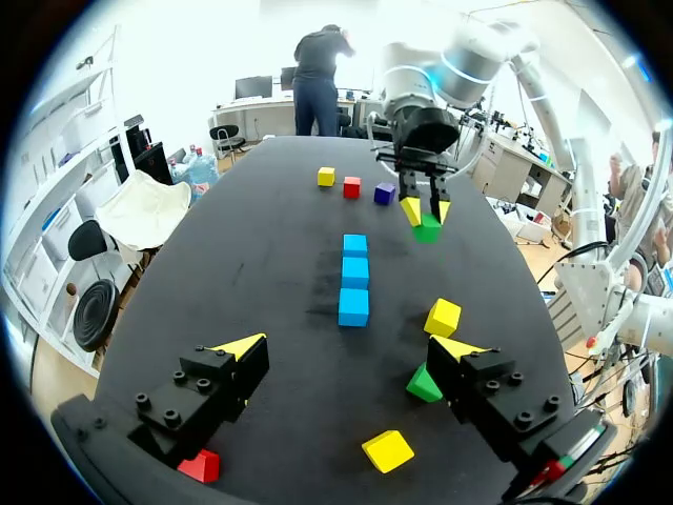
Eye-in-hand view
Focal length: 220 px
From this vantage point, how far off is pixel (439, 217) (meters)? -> That's 0.291 meters.
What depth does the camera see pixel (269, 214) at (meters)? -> Approximately 0.368 meters.
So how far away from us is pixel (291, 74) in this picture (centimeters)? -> About 203.7 centimeters.
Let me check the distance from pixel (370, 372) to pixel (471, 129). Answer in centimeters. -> I'd say 256.8 centimeters.
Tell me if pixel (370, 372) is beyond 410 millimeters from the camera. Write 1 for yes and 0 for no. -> 0
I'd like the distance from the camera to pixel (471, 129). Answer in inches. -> I'd say 71.7 inches.
